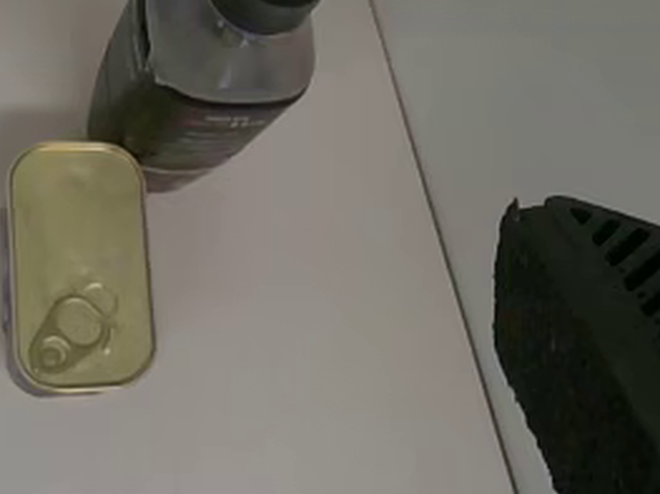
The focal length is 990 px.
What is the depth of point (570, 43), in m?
0.418
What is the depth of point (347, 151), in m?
0.508
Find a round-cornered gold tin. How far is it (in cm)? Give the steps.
Location: (76, 219)
Edge pixels: (77, 143), (82, 391)
Size in pixels = sqrt((82 - 77)**2 + (391 - 143)**2) = 248 px
True size ~ 10.0 cm
Distance = focal length * true size / size in pixels = 990 * 10.0 / 248 = 39.9 cm
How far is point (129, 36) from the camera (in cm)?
37.6
